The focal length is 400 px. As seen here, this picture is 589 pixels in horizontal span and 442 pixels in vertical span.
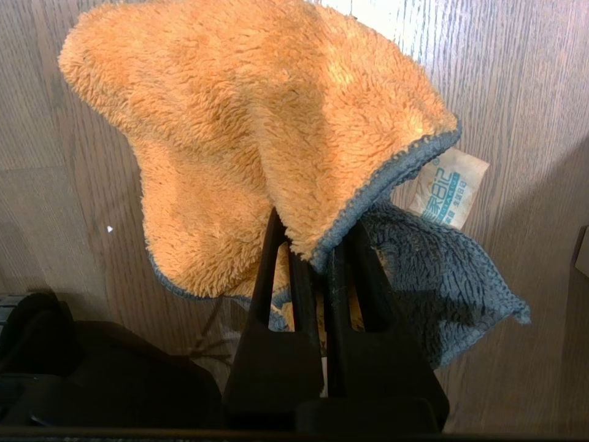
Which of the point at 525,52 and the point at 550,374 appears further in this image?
the point at 550,374

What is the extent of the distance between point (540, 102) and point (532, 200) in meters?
0.12

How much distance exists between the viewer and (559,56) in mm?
422

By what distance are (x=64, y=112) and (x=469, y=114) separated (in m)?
0.44

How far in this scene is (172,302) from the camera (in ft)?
1.68

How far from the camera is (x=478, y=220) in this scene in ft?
1.60

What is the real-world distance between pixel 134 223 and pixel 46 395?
0.20 meters

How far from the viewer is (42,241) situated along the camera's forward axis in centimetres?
46.9

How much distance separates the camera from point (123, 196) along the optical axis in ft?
1.48

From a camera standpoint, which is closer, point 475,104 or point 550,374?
point 475,104

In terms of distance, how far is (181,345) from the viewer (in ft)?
1.76

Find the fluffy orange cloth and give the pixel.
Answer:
[255, 123]

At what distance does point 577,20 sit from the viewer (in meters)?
0.41

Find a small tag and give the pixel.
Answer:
[448, 188]

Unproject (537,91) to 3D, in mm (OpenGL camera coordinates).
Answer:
(263, 142, -434)

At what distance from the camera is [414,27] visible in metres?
0.40

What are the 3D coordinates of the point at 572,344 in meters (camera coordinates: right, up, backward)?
(0.405, -0.181, -0.585)

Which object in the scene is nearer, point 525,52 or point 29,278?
point 525,52

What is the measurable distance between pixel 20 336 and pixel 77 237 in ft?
0.41
